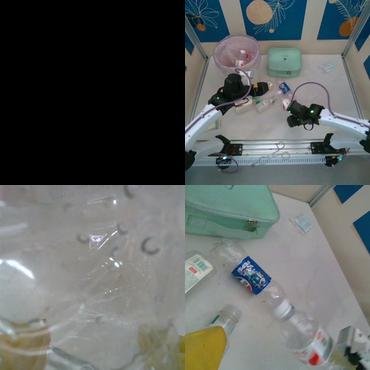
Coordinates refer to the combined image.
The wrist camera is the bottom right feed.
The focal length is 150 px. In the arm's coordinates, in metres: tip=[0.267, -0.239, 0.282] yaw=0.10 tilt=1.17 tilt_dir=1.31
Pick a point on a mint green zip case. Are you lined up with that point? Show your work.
Mint green zip case: at (221, 208)
Going straight down, the gripper lands at: (204, 363)
Error right in the picture ~ -0.075 m (measured parallel to the ground, though from here the point appears right of the landing spot)
Error up in the picture ~ 0.275 m
Picture right, in the arm's axes = (cos(yaw), sin(yaw)) = (cos(0.10), sin(0.10)) = (0.995, 0.100)
Picture up, in the arm's axes = (-sin(yaw), cos(yaw)) = (-0.100, 0.995)
Move = error right * picture right + error up * picture up = -0.075 * (0.995, 0.100) + 0.275 * (-0.100, 0.995) = (-0.102, 0.266) m
Goal = tip + move = (0.267, -0.239) + (-0.102, 0.266) = (0.165, 0.027) m
Distance to move = sqrt((-0.102)**2 + 0.266**2) = 0.285 m
Lined up (within 0.02 m)? 0.285 >= 0.02, so no
